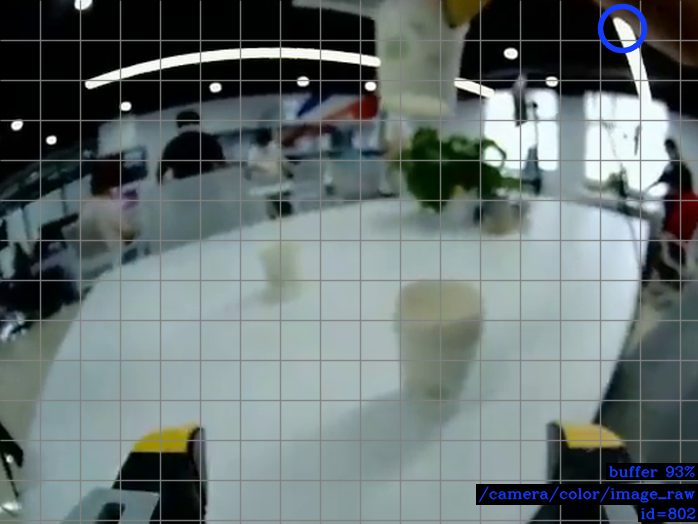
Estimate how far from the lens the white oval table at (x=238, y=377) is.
30.6 centimeters
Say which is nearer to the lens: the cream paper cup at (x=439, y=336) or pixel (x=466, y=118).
The cream paper cup at (x=439, y=336)
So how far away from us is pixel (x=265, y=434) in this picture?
22.8 centimeters
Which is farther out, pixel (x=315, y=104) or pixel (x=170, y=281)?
Pixel (x=315, y=104)
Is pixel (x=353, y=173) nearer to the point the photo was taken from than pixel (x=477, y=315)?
No
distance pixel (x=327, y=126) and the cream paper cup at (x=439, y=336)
580.4 centimeters
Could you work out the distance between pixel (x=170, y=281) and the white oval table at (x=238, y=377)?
47.6 centimeters
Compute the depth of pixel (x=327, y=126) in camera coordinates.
534.7 centimeters
